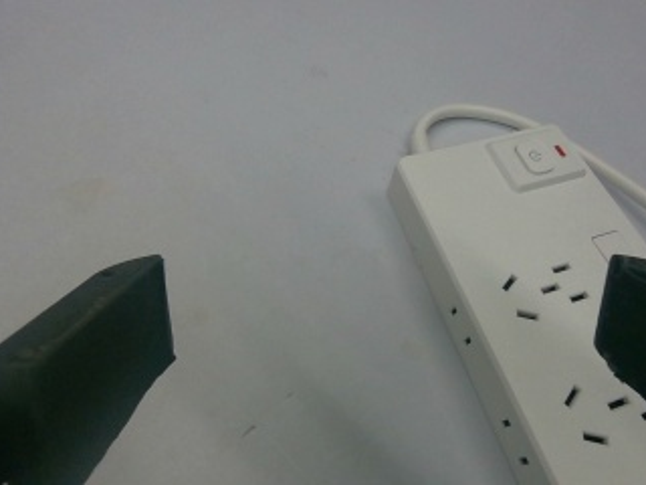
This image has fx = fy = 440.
[request] Could you check which is nearer to the camera, the point at (303, 344) or the point at (592, 370)?
1: the point at (303, 344)
2: the point at (592, 370)
[reply] 2
[request] Based on this photo, what's the distance between the point at (400, 328) and the point at (172, 314)?
1: 94 mm
2: 209 mm
3: 313 mm
4: 140 mm
[reply] 1
[request] what's the real distance the point at (507, 310) to the point at (301, 89)
1: 163 mm
2: 50 mm
3: 90 mm
[reply] 1
